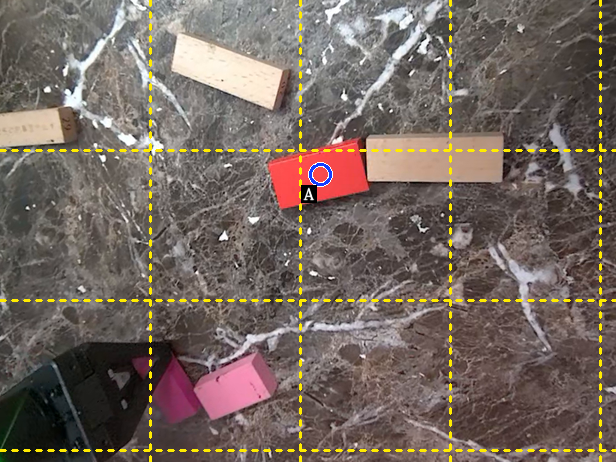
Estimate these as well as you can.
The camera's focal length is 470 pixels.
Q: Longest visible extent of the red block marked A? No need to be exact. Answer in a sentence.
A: A ruler laid along the red block marked A would read about 0.06 metres.
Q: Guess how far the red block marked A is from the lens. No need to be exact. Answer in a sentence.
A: From the viewpoint of this photo, the red block marked A is 0.29 metres away.
